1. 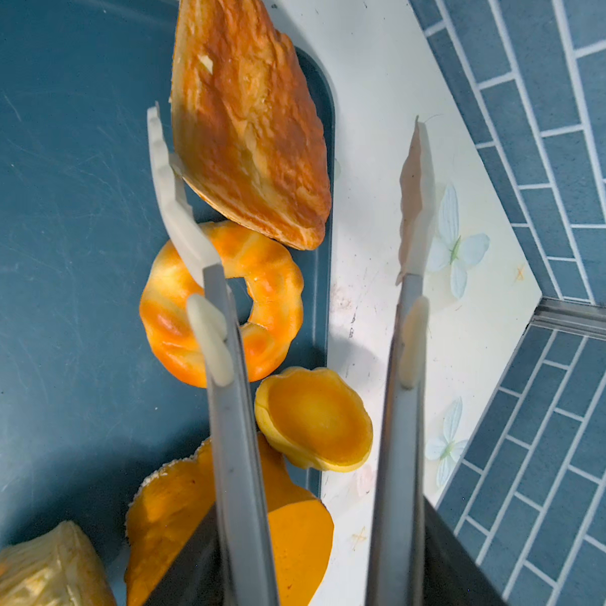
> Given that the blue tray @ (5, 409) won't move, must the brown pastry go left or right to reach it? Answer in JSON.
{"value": "left"}
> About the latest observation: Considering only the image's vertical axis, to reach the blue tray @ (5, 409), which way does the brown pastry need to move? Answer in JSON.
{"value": "down"}
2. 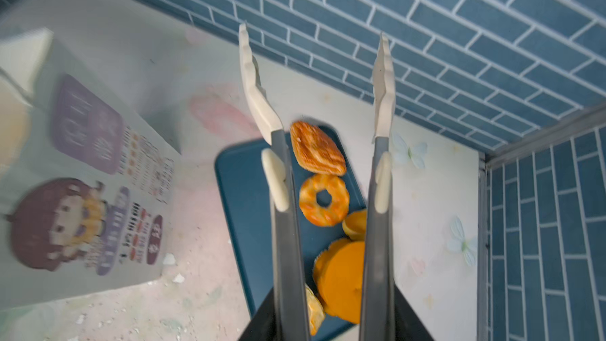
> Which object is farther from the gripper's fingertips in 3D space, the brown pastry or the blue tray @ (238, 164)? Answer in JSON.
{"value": "blue tray"}
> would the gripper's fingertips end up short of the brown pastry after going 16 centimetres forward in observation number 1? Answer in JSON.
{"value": false}
